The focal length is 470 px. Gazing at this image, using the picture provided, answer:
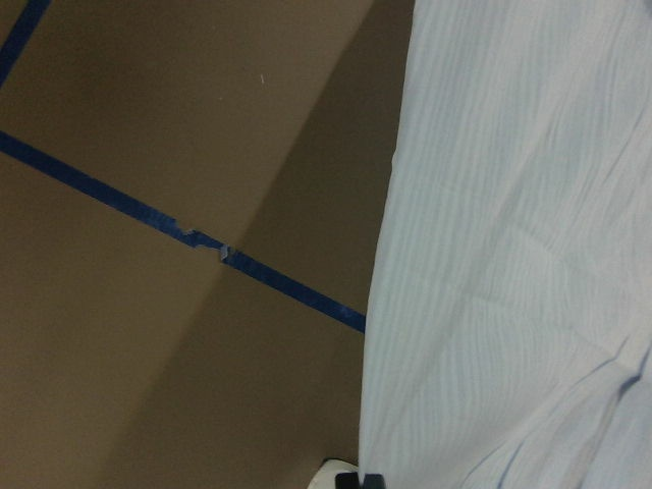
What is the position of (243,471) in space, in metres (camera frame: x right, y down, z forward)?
(-0.050, 0.137, 0.289)

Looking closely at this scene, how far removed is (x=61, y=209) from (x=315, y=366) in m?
0.17

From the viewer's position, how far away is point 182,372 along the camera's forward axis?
11.08 inches

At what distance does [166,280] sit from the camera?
0.28 m

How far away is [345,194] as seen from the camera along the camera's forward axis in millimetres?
295

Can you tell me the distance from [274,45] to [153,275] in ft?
0.51

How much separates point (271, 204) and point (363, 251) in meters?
0.06

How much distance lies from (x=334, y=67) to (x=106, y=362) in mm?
222

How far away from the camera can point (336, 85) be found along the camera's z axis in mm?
293

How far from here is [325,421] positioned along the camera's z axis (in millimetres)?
296

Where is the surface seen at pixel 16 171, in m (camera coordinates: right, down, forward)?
(-0.171, -0.042, 0.261)

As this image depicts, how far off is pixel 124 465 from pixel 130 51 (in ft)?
0.79

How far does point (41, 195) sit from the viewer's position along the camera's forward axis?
26.4cm

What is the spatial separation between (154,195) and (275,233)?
0.07 m

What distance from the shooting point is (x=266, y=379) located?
0.29 meters

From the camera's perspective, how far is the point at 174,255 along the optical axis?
278mm

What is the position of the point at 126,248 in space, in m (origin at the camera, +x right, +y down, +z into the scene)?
(-0.115, 0.000, 0.273)

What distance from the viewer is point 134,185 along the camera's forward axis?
275 mm
